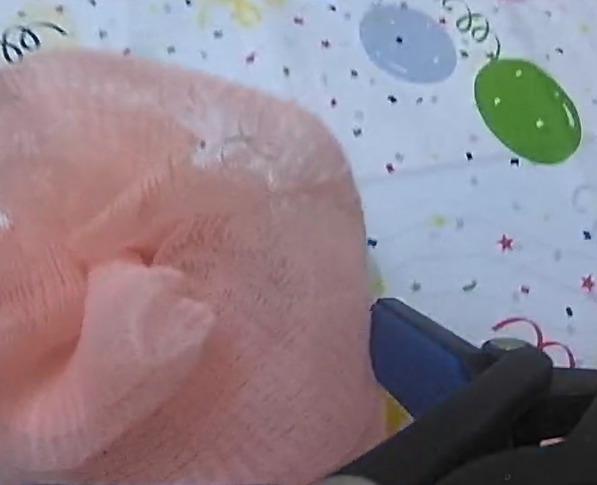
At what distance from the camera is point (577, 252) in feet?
0.711

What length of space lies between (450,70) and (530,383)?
18.9 cm

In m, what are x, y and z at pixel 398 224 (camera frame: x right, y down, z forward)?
(0.033, -0.005, 0.218)

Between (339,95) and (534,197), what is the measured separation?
0.266ft

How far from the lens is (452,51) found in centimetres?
25.8

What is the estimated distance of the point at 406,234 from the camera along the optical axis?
0.711 ft

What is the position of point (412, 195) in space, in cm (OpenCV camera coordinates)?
(3.9, -1.5, 22.4)

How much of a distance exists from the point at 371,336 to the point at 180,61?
0.538 ft

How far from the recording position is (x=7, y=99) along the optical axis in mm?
102

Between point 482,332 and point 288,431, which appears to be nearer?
point 288,431

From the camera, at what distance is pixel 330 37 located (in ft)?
0.845

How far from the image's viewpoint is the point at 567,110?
0.808 ft

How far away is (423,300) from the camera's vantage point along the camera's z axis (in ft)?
0.674

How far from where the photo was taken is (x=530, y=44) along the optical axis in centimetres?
26.3

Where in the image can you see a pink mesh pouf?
[130,254]

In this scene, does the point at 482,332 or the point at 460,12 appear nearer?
the point at 482,332

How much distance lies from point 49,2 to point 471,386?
0.252 metres

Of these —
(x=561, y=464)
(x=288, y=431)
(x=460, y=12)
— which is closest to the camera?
(x=561, y=464)
